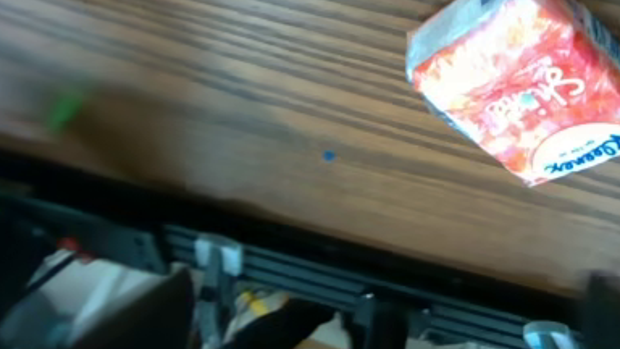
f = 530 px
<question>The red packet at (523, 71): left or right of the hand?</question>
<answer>Right</answer>
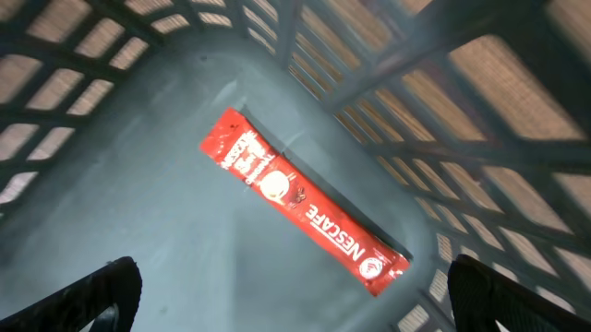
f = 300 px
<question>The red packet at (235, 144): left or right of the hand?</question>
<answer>Left</answer>
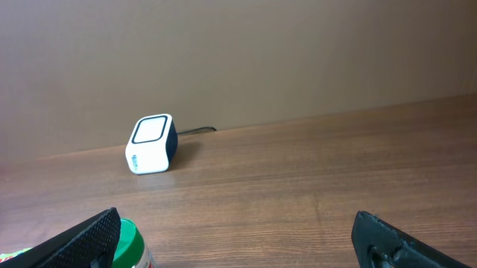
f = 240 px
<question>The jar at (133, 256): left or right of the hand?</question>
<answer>Left</answer>
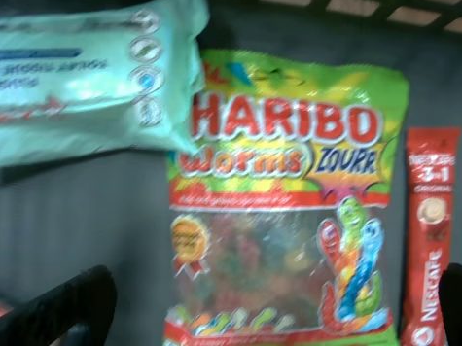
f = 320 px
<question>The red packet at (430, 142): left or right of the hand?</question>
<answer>Right</answer>
